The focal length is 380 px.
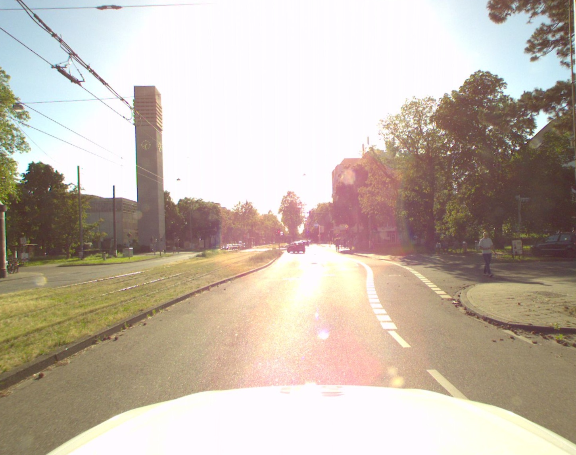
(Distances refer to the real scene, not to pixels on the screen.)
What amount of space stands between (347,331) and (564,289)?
673 cm

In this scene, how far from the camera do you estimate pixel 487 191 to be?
29982 mm

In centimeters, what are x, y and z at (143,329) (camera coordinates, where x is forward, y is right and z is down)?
(708, -261, 184)

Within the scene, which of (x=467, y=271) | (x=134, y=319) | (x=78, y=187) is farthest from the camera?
(x=78, y=187)

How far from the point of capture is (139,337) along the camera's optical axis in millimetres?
6423

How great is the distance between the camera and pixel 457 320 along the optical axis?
722 centimetres

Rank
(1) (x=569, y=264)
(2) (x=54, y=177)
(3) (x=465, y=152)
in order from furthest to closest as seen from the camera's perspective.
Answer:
(2) (x=54, y=177) > (3) (x=465, y=152) > (1) (x=569, y=264)

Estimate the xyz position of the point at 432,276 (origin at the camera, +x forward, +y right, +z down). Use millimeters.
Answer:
(15008, 5799, 1939)

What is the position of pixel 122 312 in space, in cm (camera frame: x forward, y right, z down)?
(834, -351, 180)

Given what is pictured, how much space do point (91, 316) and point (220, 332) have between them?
294 cm

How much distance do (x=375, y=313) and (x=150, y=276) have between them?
45.2 ft

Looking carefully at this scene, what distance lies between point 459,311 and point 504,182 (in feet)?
93.8

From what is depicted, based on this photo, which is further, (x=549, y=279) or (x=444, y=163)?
(x=444, y=163)

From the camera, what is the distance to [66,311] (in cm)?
850

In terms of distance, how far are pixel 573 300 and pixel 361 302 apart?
4.56m

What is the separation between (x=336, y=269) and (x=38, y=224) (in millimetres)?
61423

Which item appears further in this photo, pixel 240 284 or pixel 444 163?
pixel 444 163

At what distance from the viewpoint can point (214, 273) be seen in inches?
733

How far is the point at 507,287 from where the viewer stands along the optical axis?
34.2ft

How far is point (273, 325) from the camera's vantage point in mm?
7101

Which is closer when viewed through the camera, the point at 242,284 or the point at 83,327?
the point at 83,327

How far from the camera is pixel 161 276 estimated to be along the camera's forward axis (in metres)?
18.5

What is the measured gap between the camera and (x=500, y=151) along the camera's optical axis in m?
32.4
